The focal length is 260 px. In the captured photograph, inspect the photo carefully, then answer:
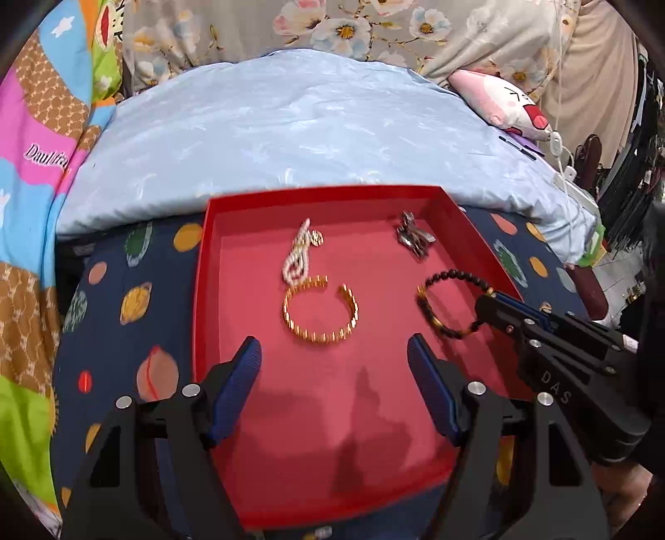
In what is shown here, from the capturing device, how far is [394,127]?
1.290 feet

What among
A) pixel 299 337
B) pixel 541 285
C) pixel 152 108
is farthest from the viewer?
pixel 152 108

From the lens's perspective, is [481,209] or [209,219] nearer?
[209,219]

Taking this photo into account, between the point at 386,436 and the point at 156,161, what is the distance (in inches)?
15.11

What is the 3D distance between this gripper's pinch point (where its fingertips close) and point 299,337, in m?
0.062

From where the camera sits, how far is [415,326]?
0.201m

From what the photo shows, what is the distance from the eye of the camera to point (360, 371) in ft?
0.572

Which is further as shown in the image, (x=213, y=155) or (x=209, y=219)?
(x=213, y=155)

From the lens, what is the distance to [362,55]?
0.715 meters

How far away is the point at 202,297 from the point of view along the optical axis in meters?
0.153

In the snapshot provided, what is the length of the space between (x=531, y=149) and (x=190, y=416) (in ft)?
3.419

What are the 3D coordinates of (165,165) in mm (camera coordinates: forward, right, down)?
(249, -208, -131)

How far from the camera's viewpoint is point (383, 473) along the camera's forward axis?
12.9 centimetres

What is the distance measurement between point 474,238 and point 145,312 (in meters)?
0.313

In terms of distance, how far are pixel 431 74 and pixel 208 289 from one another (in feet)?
3.619

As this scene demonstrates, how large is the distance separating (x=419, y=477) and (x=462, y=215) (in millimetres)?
235

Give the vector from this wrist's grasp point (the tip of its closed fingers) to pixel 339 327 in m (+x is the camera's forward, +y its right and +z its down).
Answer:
(0.064, 0.006, 0.009)

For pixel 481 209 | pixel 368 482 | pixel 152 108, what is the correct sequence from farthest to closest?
pixel 152 108 → pixel 481 209 → pixel 368 482

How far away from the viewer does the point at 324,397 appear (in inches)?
6.30

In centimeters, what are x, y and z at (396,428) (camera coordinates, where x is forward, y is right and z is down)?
(15.0, 4.4, 11.0)

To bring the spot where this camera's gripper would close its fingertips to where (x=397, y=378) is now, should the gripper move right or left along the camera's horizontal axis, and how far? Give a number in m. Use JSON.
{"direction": "right", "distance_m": 0.049}

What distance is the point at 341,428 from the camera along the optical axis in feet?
0.484

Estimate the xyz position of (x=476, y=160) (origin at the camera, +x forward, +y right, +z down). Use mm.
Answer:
(374, 257, -197)

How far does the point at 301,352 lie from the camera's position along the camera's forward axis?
179 mm

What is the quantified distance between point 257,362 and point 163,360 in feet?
0.363

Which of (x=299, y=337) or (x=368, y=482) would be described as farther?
(x=299, y=337)

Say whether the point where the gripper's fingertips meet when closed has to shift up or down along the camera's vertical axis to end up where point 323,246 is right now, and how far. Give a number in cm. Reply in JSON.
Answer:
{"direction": "up", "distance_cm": 5.8}
